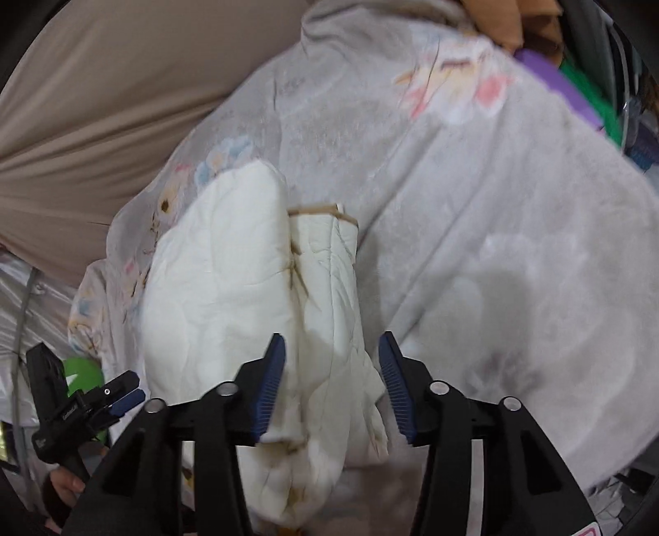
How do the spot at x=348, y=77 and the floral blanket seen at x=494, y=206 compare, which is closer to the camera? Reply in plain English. That would be the floral blanket seen at x=494, y=206.
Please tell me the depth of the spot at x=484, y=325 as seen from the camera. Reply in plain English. Around 162 millimetres.
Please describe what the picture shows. A black gripper with blue-lined fingertips is positioned over a folded white padded cloth item lying on a pale grey floral fabric, with a second gripper and part of a hand visible at the left.
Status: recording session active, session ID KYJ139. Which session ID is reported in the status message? KYJ139
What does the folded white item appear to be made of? Padded or quilted fabric
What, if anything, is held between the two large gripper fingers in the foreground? Nothing appears to be firmly gripped
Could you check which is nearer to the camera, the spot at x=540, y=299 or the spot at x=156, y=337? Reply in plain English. The spot at x=540, y=299, I think.
